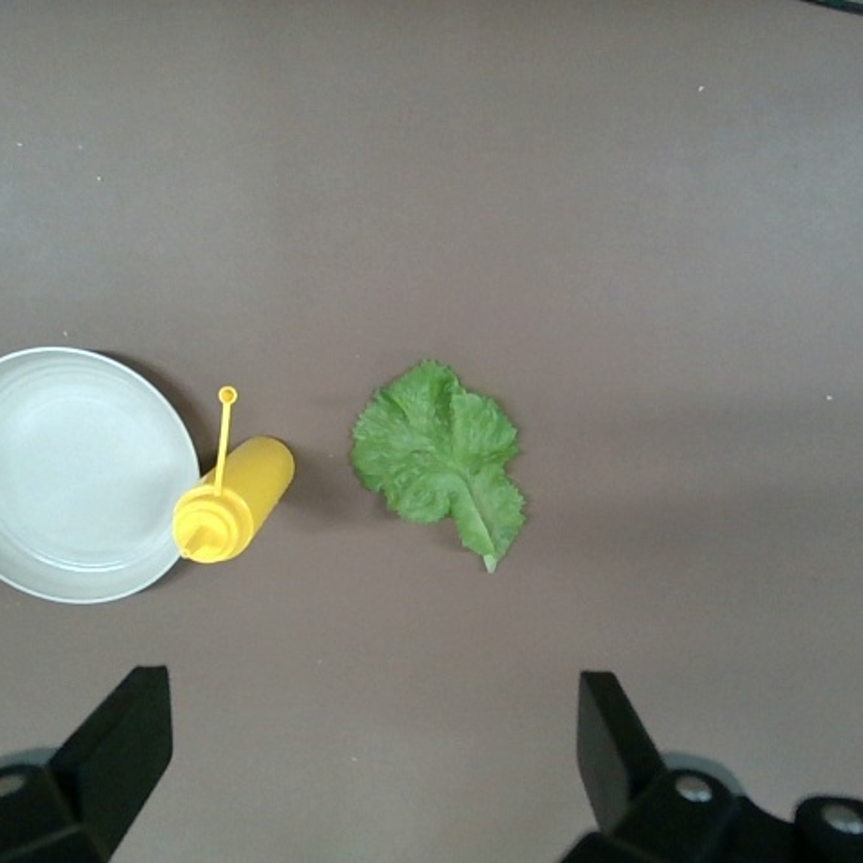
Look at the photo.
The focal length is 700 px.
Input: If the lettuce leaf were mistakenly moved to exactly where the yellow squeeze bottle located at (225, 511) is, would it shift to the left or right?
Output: left
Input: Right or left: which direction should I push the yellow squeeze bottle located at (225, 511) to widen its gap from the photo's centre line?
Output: left
